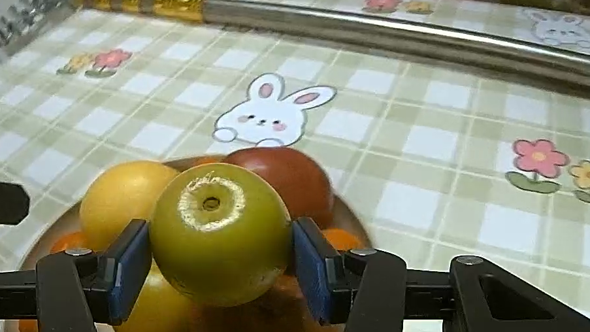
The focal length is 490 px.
Question: Could you tell me the width of the green apple in centimeters? Format: JSON
Answer: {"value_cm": 4.0}

